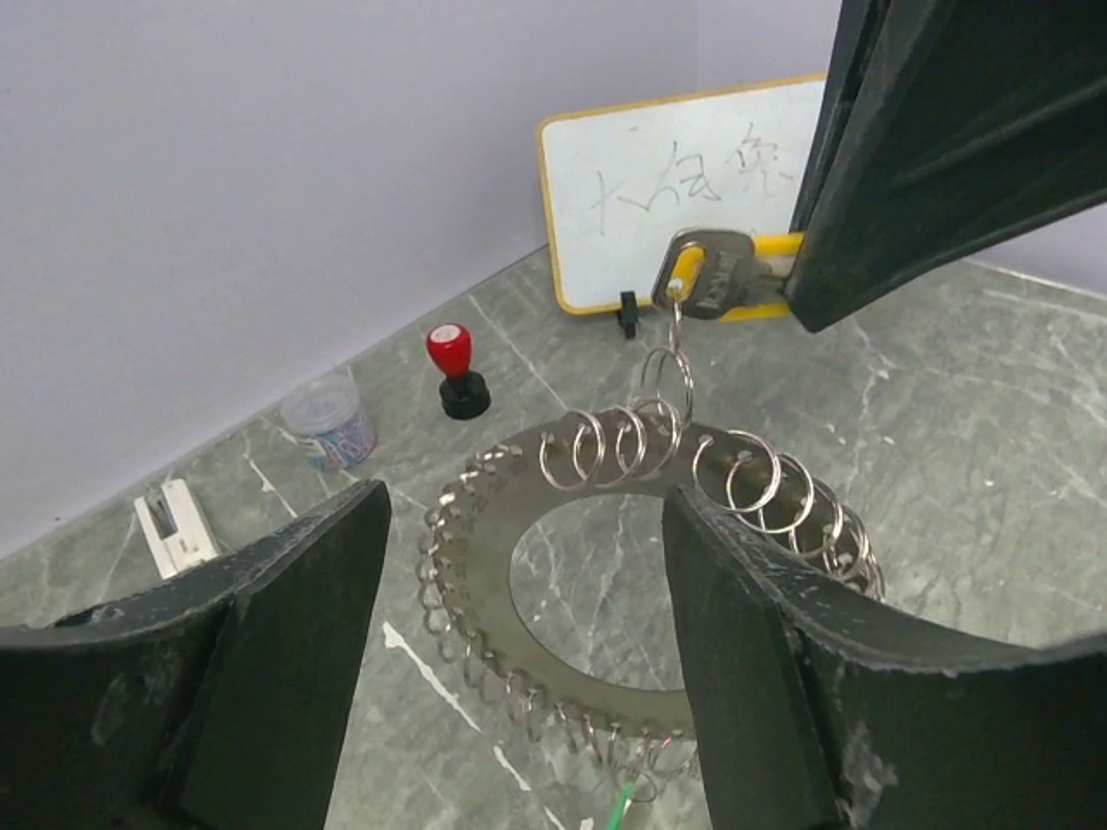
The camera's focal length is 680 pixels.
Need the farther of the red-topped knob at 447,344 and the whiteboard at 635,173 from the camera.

whiteboard

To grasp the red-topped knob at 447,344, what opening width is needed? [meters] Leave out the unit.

0.034

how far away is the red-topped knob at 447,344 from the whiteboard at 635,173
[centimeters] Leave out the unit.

26.6

